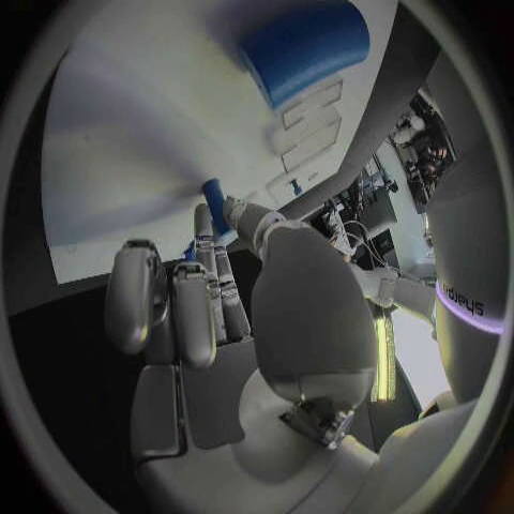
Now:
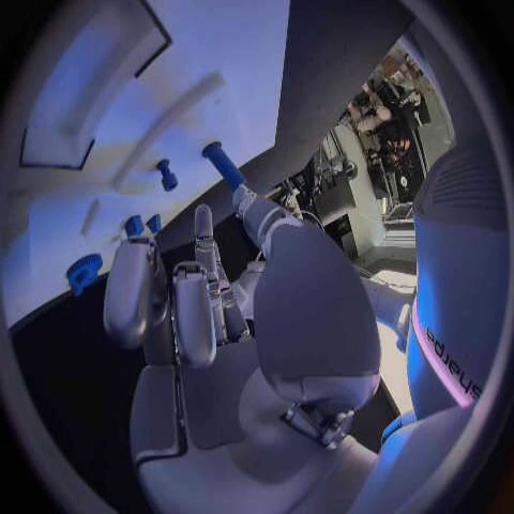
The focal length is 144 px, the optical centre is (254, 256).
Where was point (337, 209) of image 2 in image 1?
[379, 224]
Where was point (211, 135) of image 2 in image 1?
[315, 168]
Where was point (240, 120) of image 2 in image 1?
[327, 160]
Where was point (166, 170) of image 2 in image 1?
[295, 183]
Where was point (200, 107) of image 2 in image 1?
[318, 155]
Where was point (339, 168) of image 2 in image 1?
[380, 183]
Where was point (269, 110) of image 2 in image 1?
[340, 154]
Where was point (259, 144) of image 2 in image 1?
[330, 171]
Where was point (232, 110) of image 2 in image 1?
[327, 156]
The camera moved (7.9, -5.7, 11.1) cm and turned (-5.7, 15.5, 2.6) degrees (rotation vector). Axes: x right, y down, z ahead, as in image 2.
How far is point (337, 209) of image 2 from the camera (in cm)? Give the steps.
In image 1: (379, 224)
Lens distortion: too large to triangulate
Depth ≈ 129.4 cm
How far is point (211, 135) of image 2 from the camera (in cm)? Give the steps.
In image 1: (315, 168)
Lens distortion: too large to triangulate
Depth ≈ 11.3 cm
